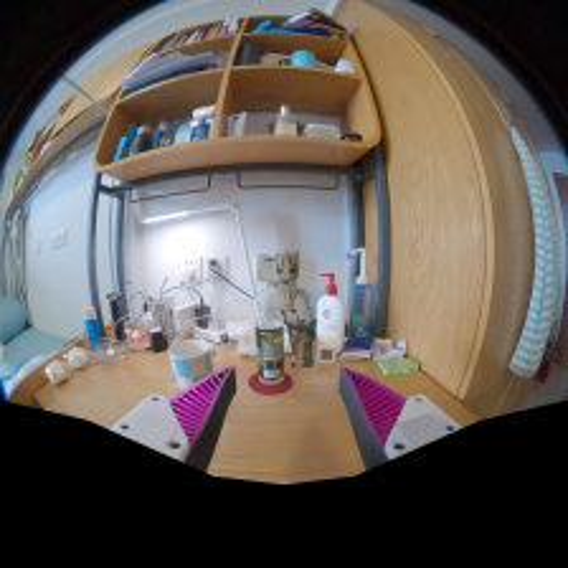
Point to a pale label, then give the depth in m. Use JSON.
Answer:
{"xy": [270, 346], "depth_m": 0.385}

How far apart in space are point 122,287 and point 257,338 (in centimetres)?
63.5

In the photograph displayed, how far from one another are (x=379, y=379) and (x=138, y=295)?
2.737 ft

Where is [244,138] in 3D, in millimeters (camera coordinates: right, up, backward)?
(-94, 332, -424)

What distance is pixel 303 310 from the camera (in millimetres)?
759

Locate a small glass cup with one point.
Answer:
[191,366]

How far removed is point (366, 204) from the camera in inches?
26.11

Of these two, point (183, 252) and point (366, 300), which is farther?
point (183, 252)

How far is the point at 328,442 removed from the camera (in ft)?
0.803

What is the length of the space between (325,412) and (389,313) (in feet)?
1.175

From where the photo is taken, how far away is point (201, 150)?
0.449m

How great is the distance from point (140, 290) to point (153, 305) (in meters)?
0.214

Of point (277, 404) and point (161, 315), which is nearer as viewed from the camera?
point (277, 404)

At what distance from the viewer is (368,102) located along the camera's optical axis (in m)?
0.423

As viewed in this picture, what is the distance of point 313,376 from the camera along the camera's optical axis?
43.1 cm

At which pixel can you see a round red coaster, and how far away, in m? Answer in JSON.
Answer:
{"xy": [270, 384], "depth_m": 0.400}

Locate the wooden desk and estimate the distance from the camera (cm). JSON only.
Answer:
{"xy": [275, 437], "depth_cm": 26.0}

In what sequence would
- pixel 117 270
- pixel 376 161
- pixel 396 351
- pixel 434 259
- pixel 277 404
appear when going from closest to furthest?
pixel 277 404 < pixel 434 259 < pixel 396 351 < pixel 376 161 < pixel 117 270

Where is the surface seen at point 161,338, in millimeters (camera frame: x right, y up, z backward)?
(-340, -153, -524)

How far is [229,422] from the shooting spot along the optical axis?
0.290 m

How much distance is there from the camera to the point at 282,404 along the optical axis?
34.1 cm

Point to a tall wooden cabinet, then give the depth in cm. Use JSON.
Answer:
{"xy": [445, 216], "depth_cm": 32.6}
